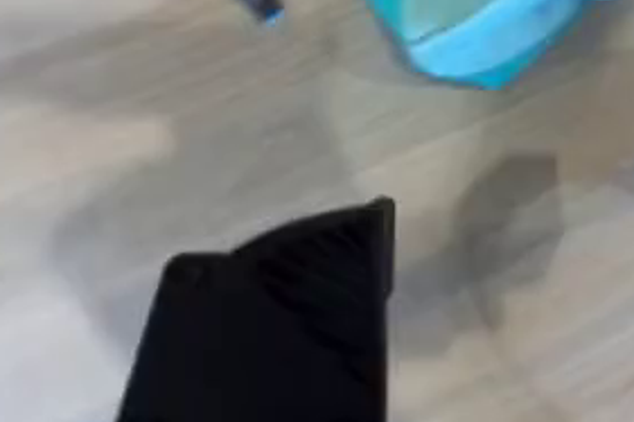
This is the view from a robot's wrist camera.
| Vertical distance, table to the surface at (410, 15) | 1.3 in |
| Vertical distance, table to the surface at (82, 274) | 0.0 in |
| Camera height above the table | 13.1 in |
